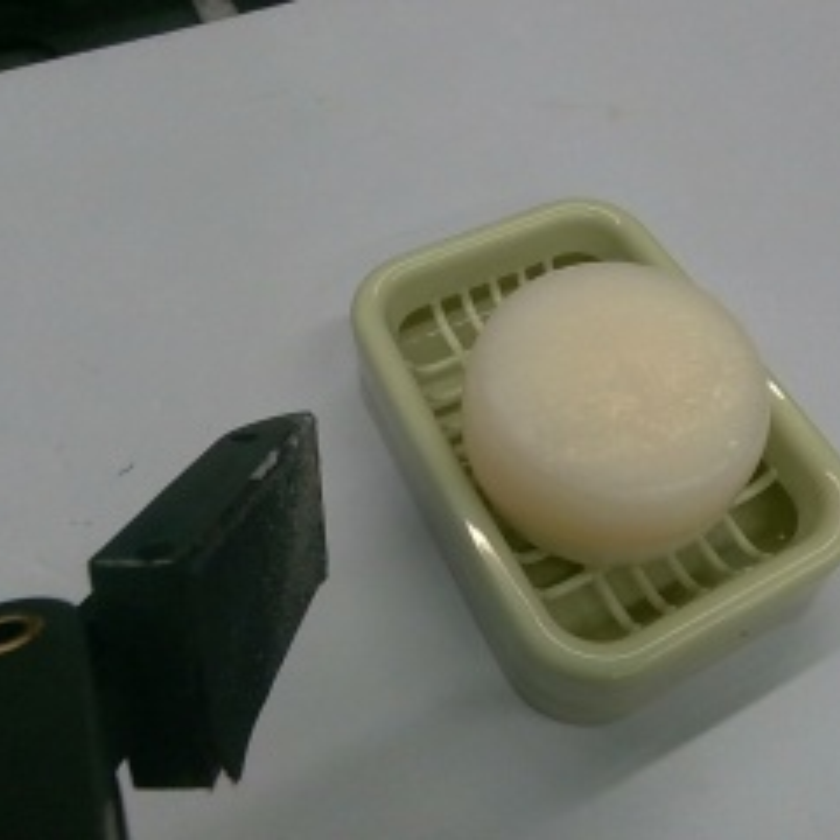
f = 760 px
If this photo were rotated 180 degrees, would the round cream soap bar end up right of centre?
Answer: no
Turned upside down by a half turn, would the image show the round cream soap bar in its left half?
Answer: yes
